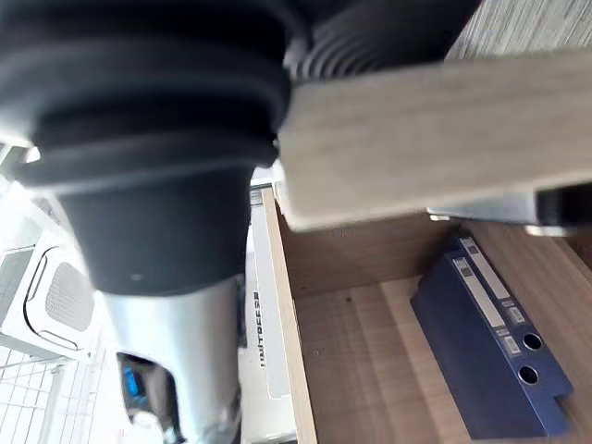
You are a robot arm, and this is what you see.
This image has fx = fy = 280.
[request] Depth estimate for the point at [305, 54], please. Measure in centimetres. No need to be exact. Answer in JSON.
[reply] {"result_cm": 8}
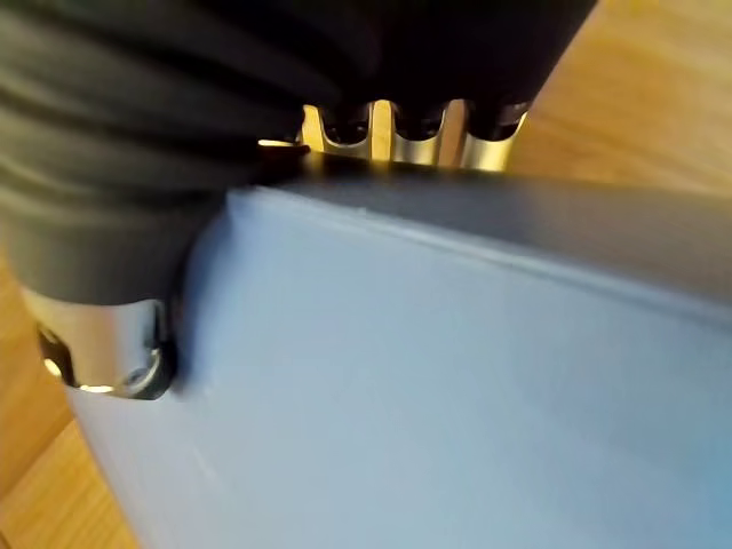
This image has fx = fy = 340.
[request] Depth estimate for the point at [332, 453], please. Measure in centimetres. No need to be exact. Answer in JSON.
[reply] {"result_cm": 7}
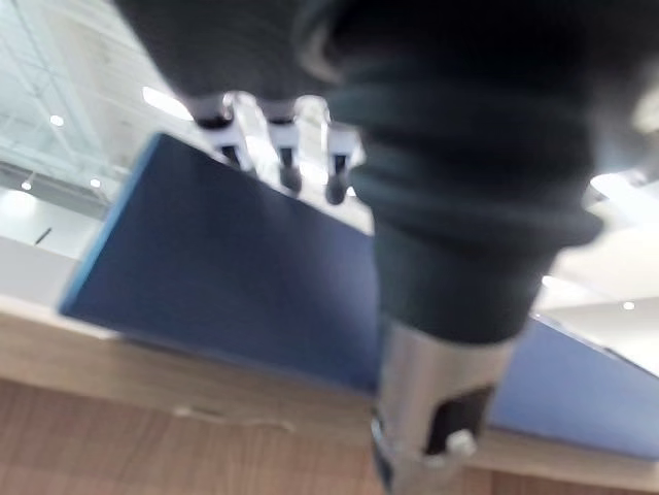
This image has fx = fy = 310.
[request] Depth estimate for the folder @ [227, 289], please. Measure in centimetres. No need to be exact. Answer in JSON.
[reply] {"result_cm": 9}
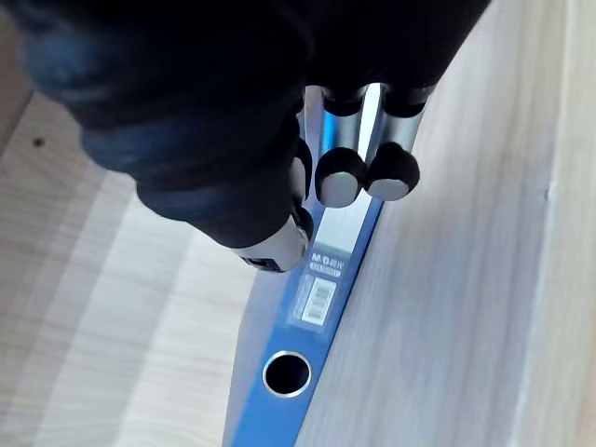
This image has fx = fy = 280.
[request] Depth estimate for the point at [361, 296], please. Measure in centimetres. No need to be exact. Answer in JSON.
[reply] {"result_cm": 16}
